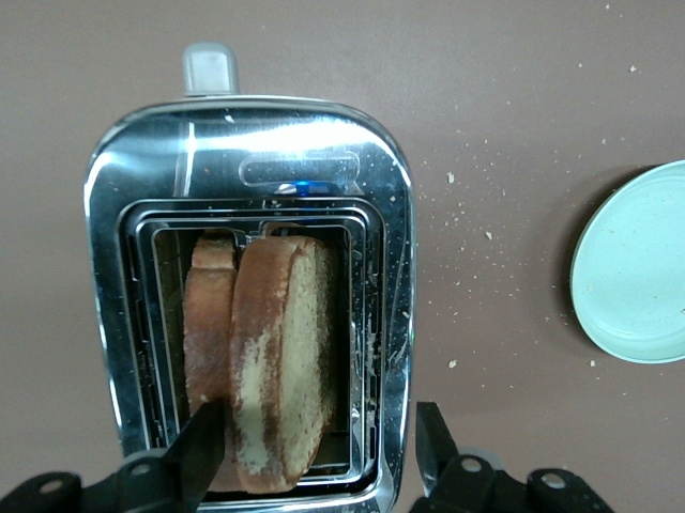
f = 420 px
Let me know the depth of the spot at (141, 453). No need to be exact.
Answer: 8 inches.
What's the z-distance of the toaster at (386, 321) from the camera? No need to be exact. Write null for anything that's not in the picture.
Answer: 8 inches.
